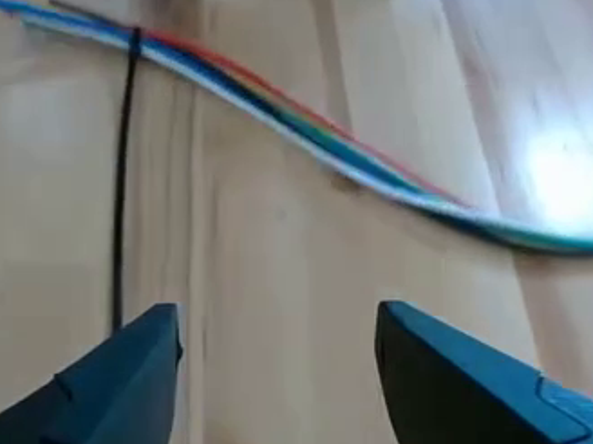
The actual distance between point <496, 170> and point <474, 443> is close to 31.1 cm.
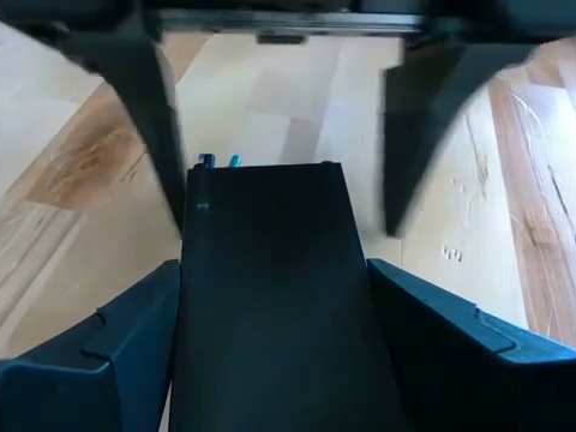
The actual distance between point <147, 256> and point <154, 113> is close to 6.1 cm.
